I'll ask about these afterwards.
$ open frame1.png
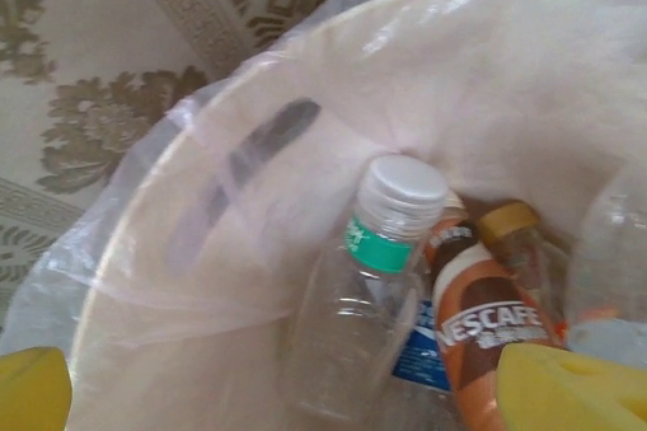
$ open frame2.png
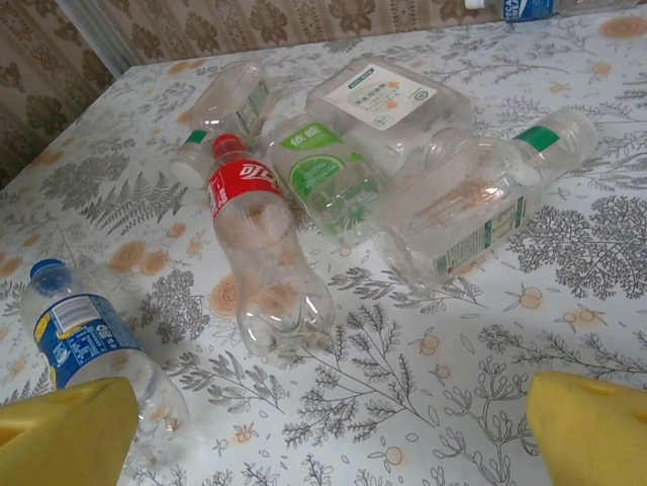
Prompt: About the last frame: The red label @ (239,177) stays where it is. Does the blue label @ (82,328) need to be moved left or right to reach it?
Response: Right.

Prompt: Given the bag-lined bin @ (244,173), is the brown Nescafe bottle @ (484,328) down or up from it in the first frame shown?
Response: Down.

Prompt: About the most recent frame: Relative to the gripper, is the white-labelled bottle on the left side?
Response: No.

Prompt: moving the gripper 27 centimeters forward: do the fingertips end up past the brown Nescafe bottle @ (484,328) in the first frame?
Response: Yes.

